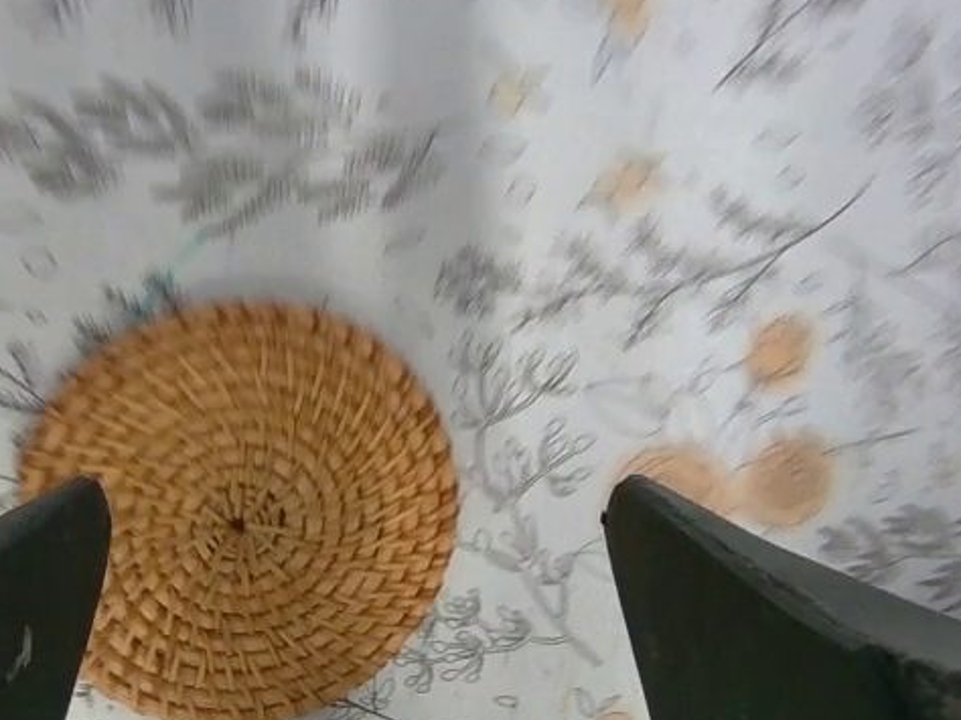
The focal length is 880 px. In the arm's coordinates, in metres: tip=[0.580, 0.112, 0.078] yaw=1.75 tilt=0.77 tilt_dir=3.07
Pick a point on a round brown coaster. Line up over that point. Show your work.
Round brown coaster: pixel (248, 424)
Spot straight below the gripper: (296, 425)
Offset right in the picture ≈ -0.012 m
Offset up in the picture ≈ 0.001 m
Picture right, in the arm's axes = (cos(yaw), sin(yaw)) = (cos(1.75), sin(1.75)) = (-0.178, 0.984)
Picture up, in the arm's axes = (-sin(yaw), cos(yaw)) = (-0.984, -0.178)
Move = offset right × picture right + offset up × picture up = -0.012 × (-0.178, 0.984) + 0.001 × (-0.984, -0.178) = (0.001, -0.012) m
Goal = tip + move = (0.580, 0.112) + (0.001, -0.012) = (0.581, 0.100) m
Distance to move = √(0.001² + (-0.012)²) = 0.012 m
Lined up to begin with (within 0.02 m)? 0.012 < 0.02, so yes
